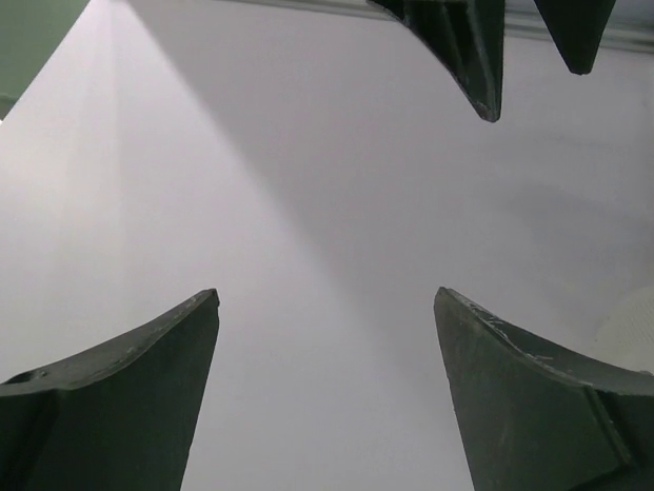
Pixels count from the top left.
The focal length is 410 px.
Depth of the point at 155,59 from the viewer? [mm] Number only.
685
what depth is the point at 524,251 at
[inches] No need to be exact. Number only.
19
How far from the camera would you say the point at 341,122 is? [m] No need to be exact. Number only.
0.60
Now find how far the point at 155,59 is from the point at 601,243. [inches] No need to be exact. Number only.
28
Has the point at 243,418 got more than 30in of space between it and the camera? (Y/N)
N
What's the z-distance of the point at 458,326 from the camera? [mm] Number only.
125
